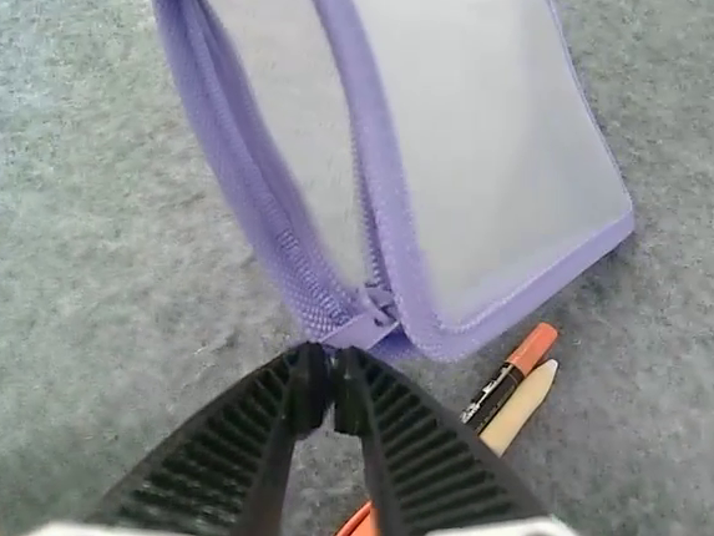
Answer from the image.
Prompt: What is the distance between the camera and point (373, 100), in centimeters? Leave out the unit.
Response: 11.5

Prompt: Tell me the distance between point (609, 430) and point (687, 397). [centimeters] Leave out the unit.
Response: 3.8

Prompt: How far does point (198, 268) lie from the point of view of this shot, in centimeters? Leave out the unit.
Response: 26.4

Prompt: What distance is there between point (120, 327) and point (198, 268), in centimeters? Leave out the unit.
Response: 4.2

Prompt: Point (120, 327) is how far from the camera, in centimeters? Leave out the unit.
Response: 25.2

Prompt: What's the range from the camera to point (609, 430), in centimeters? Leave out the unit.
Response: 23.1

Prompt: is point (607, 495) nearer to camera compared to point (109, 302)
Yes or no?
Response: yes

